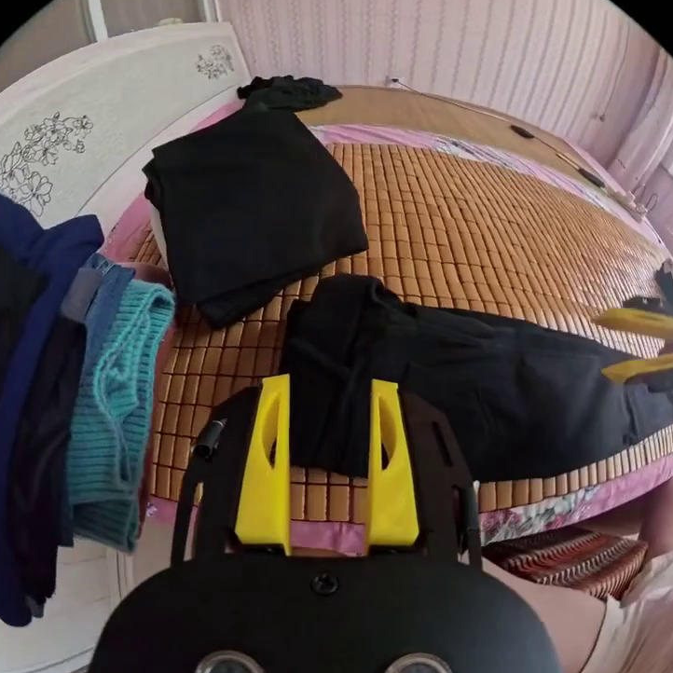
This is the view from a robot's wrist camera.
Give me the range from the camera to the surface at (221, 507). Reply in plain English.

The camera is separated from the surface at (221, 507) by 5.9 cm.

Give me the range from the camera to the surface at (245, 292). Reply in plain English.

The camera is separated from the surface at (245, 292) by 32.1 cm.

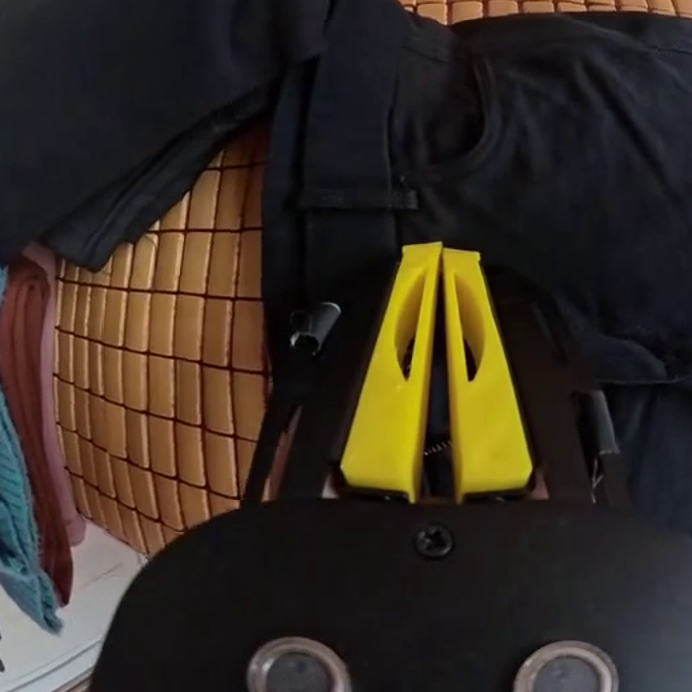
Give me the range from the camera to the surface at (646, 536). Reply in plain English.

The camera is separated from the surface at (646, 536) by 4.4 cm.

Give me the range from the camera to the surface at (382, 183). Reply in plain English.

The camera is separated from the surface at (382, 183) by 17.7 cm.

